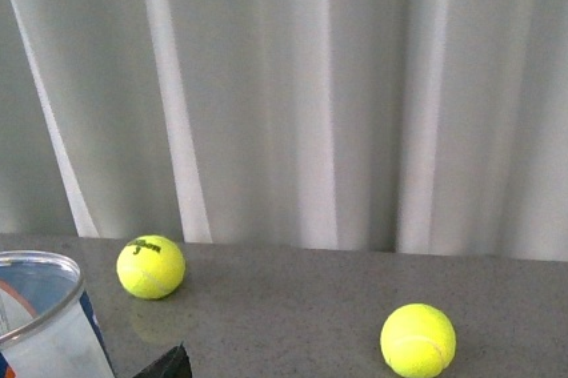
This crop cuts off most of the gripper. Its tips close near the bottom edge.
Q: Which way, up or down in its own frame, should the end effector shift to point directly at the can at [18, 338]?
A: down
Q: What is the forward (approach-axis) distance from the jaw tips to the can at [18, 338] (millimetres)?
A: 100 millimetres
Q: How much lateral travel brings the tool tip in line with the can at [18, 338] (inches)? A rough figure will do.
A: left by 6 inches
